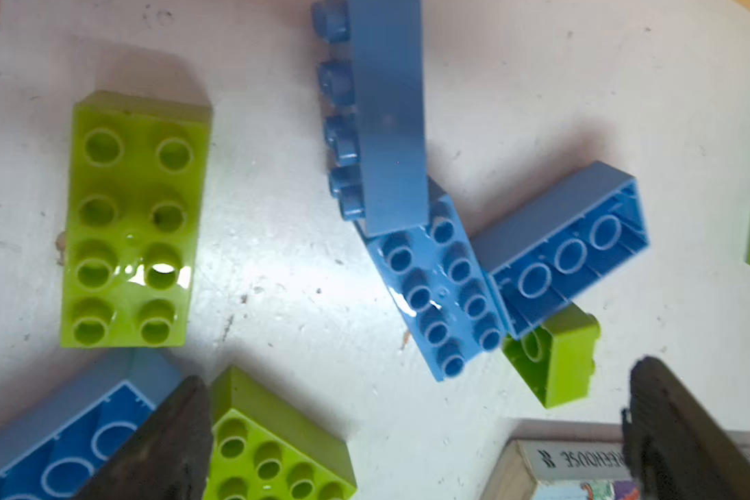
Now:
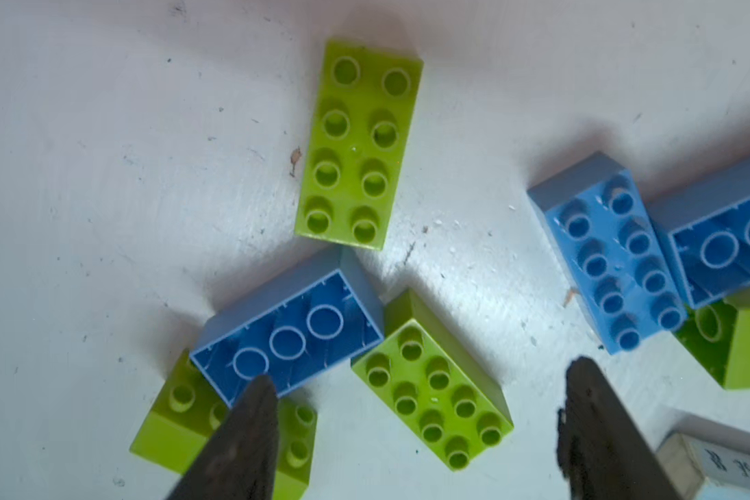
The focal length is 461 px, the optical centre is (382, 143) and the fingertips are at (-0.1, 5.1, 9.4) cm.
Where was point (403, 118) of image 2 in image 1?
[191, 193]
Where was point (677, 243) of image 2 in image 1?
[496, 279]
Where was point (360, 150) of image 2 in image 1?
[139, 236]
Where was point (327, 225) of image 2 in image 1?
[103, 332]
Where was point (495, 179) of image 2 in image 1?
[319, 232]
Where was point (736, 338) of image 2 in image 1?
[552, 361]
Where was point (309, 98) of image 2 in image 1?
[69, 172]
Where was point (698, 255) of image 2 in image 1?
[518, 286]
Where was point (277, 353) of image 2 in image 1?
[55, 491]
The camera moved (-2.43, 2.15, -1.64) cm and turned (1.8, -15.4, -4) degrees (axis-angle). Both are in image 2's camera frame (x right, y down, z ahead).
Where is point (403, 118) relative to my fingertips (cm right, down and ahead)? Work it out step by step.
In image 1: (191, 193)
Lens distortion: small
With the camera's turn undone = (191, 193) rotated by (-1.8, 15.4, 4) degrees = (321, 195)
Disparity in x = 321 - 403 = -82 px
Pixels from centre = 321 - 382 = -61 px
Depth = (focal length · move right - pixels from centre · move ahead) / disparity = (461 · (-2.43) - (-61) · (-1.64)) / (-82) = (-1120.23 - 100.04) / (-82) = -1220.27 / (-82) = 14.9 cm
Right of the camera = (x - centre x) · depth / focal length = (403 - 382) · 14.9 / 461 = 0.7 cm
Down from the camera = (y - centre y) · depth / focal length = (118 - 143) · 14.9 / 461 = -0.8 cm
Offset = (right, down, depth) - fingertips = (0.7, -0.8, 14.9) - (-0.1, 5.1, 9.4) = (0.8, -5.9, 5.5) cm
Would the fingertips close on that exact spot? no
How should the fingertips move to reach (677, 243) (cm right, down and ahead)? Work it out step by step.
In image 1: (496, 279)
Lens distortion: small
With the camera's turn undone = (496, 279) rotated by (-1.8, 15.4, 4) degrees = (630, 324)
Disparity in y = 324 - 243 = 81 px
Pixels from centre = 324 - 143 = 181 px
Depth = (focal length · move down - pixels from centre · move ahead) / disparity = (461 · 2.15 - 181 · (-1.64)) / 81 = (991.15 - (-296.84)) / 81 = 1287.99 / 81 = 15.9 cm
Right of the camera ≈ 10.2 cm
Down from the camera ≈ 3.2 cm
Offset = (right, down, depth) - fingertips = (10.2, 3.2, 15.9) - (-0.1, 5.1, 9.4) = (10.3, -1.9, 6.5) cm
Would the fingertips close on that exact spot? no
